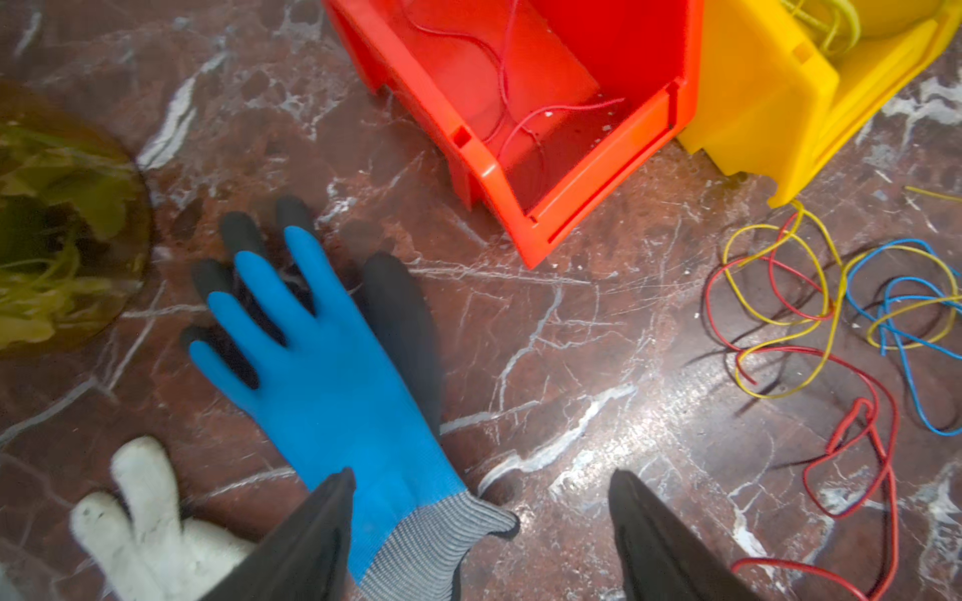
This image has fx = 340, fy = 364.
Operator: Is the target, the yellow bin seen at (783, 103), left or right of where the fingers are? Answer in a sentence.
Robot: In this image, the yellow bin seen at (783, 103) sits on the gripper's right.
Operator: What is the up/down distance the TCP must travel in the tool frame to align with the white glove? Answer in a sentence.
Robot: To bring the jaws onto the white glove vertically in the wrist view, the gripper should travel 12.3 centimetres down.
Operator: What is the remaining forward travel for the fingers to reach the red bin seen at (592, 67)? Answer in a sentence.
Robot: The approach-axis offset between the TCP and the red bin seen at (592, 67) is 18.0 centimetres.
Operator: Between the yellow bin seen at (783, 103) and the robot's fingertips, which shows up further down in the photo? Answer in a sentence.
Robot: In the photo, the robot's fingertips appear further down.
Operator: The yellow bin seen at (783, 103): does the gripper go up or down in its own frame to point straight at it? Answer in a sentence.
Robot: In the gripper's own frame, the vertical direction toward the yellow bin seen at (783, 103) is up.
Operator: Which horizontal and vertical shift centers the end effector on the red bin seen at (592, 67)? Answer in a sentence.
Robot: The end effector points straight at the red bin seen at (592, 67) after shifting 6.9 centimetres to the right and 11.3 centimetres up.
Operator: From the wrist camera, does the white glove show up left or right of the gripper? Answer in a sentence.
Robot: With the gripper as reference, the white glove sits to the left.
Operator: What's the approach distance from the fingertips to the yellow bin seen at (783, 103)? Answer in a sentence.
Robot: The approach depth from the fingertips to the yellow bin seen at (783, 103) is about 10.5 centimetres.
